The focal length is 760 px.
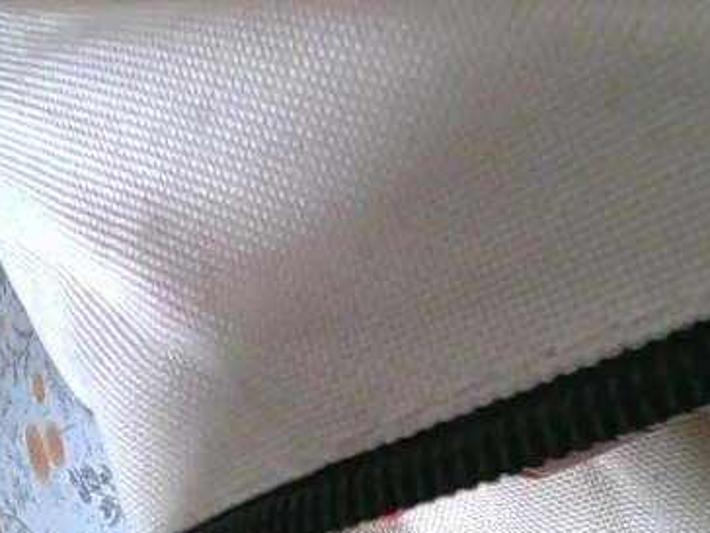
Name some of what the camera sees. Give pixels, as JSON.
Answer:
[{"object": "zip", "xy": [586, 410]}]

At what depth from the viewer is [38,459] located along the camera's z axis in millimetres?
492

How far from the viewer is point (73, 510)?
0.46m

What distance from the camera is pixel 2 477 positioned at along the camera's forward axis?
1.848 ft

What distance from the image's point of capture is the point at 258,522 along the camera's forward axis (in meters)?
0.07

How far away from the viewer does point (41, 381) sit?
0.46 metres

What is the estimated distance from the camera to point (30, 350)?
472 millimetres

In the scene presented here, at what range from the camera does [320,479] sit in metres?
0.07

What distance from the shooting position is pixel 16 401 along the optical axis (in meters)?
0.51
